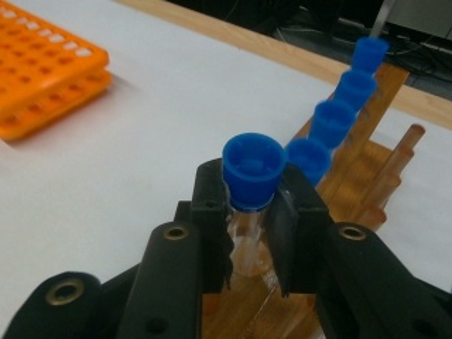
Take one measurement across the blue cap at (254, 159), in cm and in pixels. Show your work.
Physical size: about 2.2 cm
Endpoints: (254, 133), (254, 209)
Apparent size = 209 - 133 = 76 px
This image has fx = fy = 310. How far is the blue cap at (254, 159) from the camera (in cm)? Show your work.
Distance from the camera = focal length * physical size / apparent size = 310 * 2.2 / 76 = 9.0 cm
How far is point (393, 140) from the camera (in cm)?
30.3
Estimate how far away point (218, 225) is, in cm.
7.6
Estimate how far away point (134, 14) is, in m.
0.477
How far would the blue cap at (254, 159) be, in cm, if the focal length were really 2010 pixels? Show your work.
Distance from the camera = focal length * physical size / apparent size = 2010 * 2.2 / 76 = 58.2 cm
